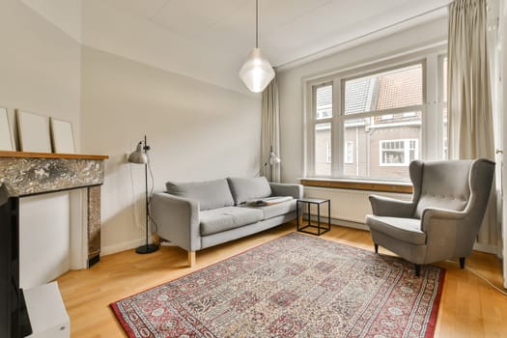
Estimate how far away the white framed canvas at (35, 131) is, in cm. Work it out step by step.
Edge pixels: (32, 112), (32, 152)
Physical size ≈ 33.1 cm
Size in the image = 152 - 112 = 40 px
Focal length ≈ 230 px
Distance = focal length · physical size / size in the image = 230 · 33.1 / 40 = 190.3 cm
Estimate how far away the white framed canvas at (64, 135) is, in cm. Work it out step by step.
Edge pixels: (60, 119), (64, 153)
Physical size ≈ 32.9 cm
Size in the image = √((64 - 60)² + (153 - 119)²) = 34 px
Distance = focal length · physical size / size in the image = 230 · 32.9 / 34 = 222.6 cm
